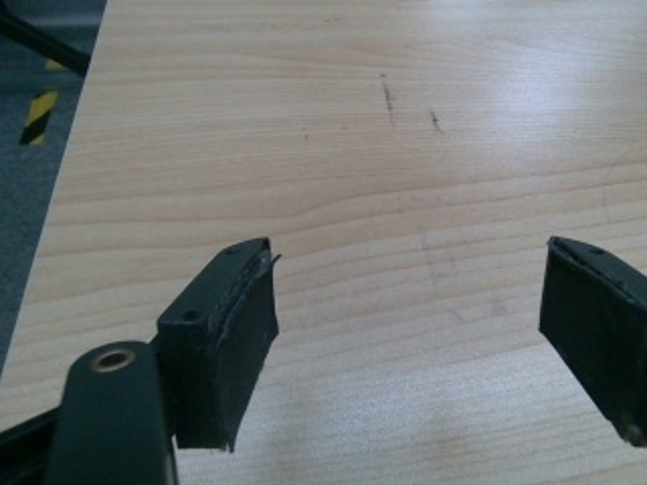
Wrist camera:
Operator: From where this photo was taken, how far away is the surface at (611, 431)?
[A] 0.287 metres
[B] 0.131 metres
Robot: B
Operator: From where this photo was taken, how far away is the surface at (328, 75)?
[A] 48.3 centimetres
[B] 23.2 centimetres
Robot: B
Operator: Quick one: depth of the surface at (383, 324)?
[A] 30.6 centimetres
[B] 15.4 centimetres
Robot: B
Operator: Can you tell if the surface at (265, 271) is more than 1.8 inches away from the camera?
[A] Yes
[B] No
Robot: A
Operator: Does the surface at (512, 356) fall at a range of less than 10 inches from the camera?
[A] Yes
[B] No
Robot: A
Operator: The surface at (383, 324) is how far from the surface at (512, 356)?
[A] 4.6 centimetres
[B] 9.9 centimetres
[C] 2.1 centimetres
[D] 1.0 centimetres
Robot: A
